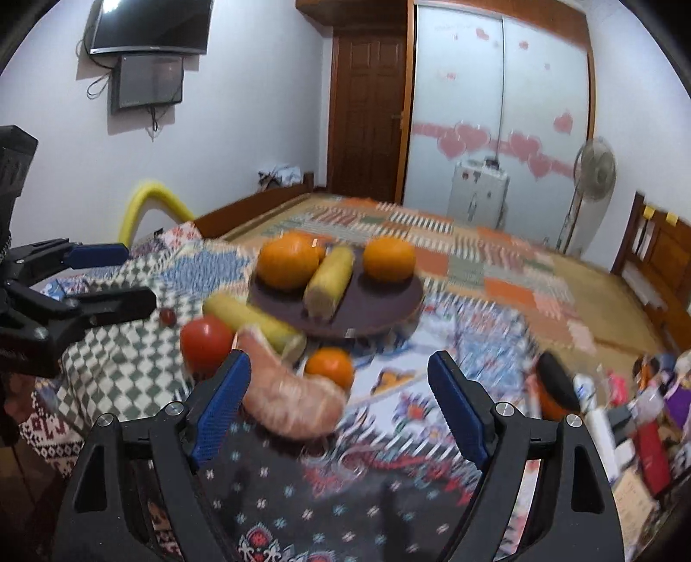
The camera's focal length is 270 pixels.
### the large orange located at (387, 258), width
0.06 meters

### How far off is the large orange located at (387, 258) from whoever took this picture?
0.29 meters

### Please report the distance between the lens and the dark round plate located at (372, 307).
0.28 meters

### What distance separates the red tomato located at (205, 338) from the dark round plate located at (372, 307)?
0.17 meters

